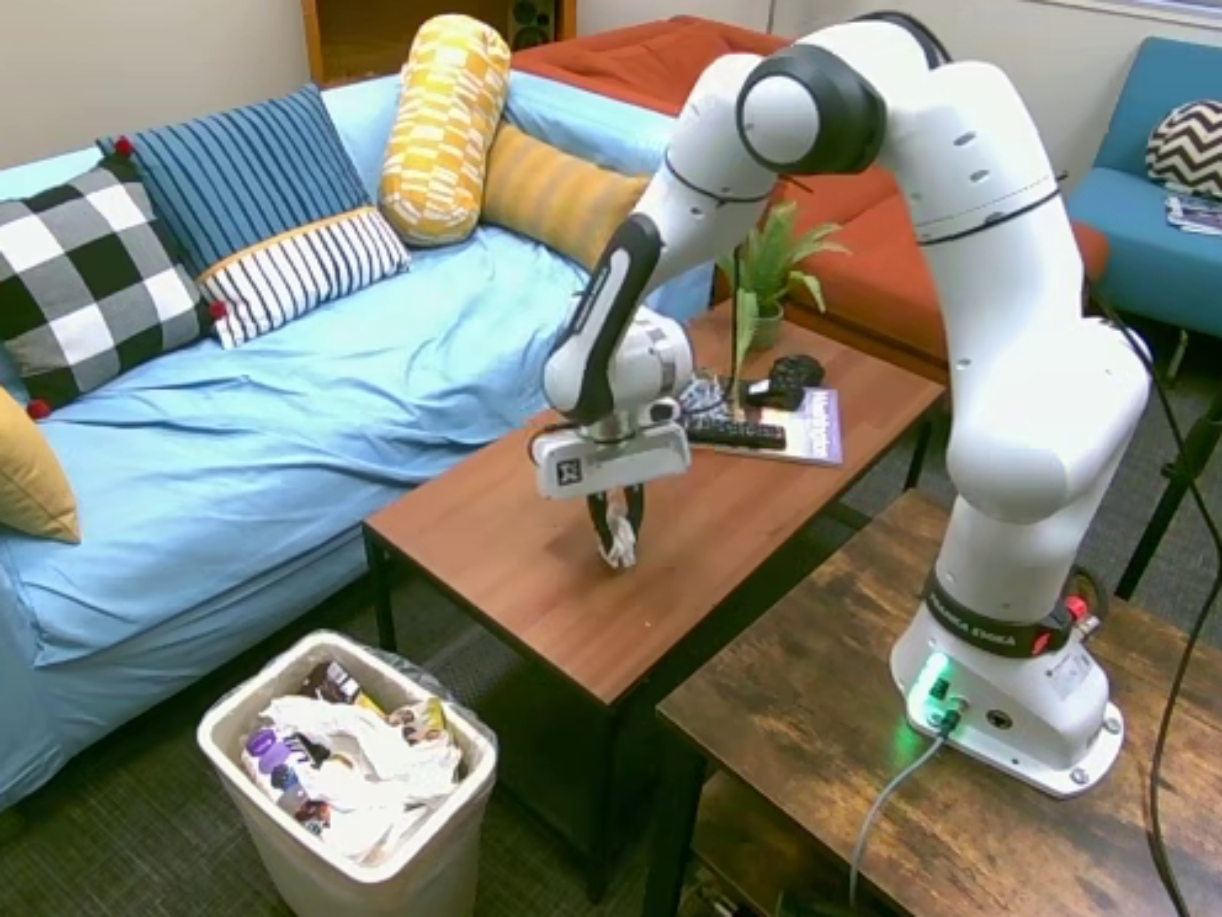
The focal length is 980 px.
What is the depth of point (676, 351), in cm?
109.5
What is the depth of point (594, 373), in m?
1.028
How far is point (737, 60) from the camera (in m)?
0.884
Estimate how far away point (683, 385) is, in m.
1.117
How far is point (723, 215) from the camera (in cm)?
93.3
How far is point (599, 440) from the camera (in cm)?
119.1
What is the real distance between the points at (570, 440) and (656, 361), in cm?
18.6
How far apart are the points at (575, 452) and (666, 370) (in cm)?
18.0
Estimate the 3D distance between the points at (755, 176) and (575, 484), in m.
0.465
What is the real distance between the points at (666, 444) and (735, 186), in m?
0.418
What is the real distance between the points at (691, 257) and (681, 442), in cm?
33.9
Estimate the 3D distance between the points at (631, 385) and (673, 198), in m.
0.216
